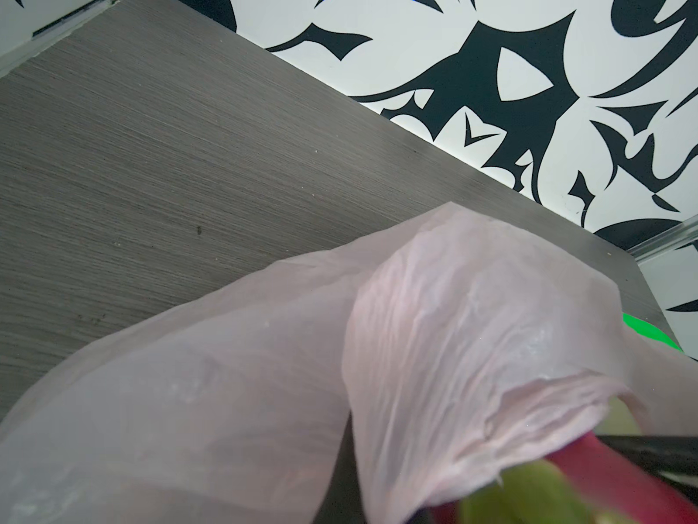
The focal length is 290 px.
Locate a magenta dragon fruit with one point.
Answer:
[596, 477]

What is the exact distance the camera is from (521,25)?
0.415 m

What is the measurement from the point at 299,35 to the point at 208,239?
373mm

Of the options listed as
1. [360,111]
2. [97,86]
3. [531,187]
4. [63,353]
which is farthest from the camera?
[531,187]

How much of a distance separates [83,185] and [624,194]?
3.035 ft

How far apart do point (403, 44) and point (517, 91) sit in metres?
0.217

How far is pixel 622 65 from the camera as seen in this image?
434mm

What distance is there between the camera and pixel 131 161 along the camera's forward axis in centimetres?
28.6

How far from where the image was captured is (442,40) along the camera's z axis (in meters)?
0.444

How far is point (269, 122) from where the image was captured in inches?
15.28

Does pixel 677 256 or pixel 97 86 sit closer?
pixel 97 86

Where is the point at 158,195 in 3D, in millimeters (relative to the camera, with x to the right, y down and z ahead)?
(-175, -58, 281)

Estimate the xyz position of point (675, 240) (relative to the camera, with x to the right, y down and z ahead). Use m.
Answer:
(0.806, -0.049, 0.664)

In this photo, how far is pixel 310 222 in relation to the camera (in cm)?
33.9

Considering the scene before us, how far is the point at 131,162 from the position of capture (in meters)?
0.286

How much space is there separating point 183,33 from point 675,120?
0.828 meters

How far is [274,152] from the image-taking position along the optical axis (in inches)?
14.39

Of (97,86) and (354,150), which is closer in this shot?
(97,86)
